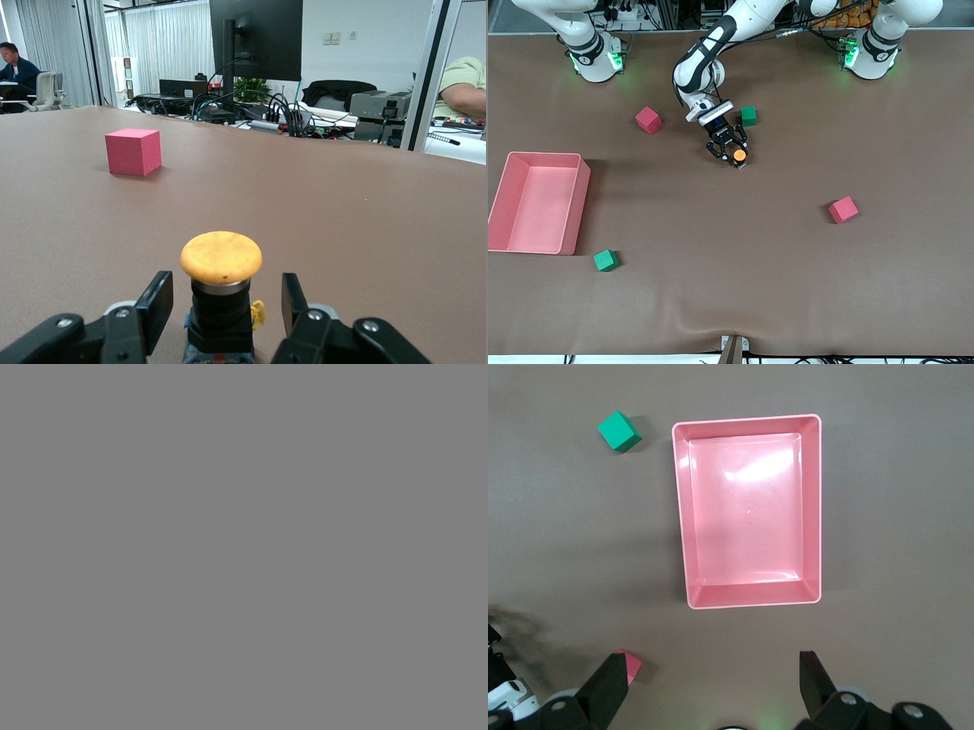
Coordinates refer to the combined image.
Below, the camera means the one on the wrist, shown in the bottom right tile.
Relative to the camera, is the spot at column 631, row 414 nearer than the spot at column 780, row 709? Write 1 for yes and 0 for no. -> 1
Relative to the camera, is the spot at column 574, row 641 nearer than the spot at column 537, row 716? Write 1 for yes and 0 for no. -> 0
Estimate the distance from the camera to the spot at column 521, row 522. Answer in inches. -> 23.7 inches.
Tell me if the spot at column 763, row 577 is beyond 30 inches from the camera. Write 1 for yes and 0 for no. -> 0
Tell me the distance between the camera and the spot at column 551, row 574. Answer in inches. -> 24.7 inches.
